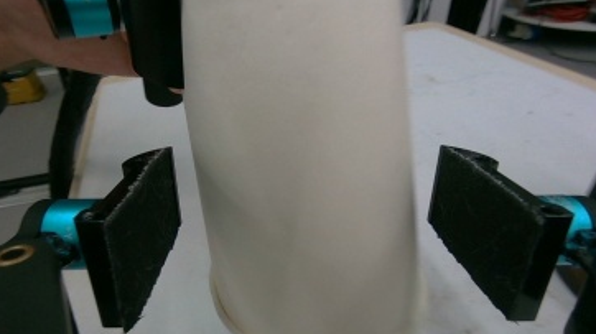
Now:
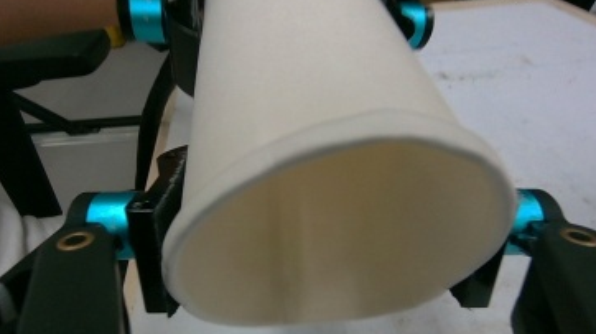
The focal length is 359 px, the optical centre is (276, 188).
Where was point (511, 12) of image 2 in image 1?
[411, 38]
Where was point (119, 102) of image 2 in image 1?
[40, 159]
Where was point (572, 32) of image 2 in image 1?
[464, 52]
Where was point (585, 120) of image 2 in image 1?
[490, 128]
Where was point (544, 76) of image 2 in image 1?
[449, 91]
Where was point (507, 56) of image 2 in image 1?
[415, 77]
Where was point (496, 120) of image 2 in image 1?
[414, 136]
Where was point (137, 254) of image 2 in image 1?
on the gripper
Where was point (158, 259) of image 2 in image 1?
on the gripper
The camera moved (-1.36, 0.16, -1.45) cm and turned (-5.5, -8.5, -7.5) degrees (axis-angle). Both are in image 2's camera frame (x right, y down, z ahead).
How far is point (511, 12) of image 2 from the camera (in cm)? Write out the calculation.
Same point in image 1: (411, 38)
Lens distortion: small
Without the rotation = (411, 38) rotated by (5.5, 8.5, 7.5) degrees = (508, 7)
Parallax in y = 7 - 12 = -5 px, too small to triangulate
Depth: about 48.6 cm
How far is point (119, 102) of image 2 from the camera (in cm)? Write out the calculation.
Same point in image 1: (40, 159)
Lens distortion: small
Without the rotation = (40, 159) rotated by (5.5, 8.5, 7.5) degrees = (114, 102)
Parallax in x = 114 - 119 = -5 px, too small to triangulate
Depth: about 132.2 cm
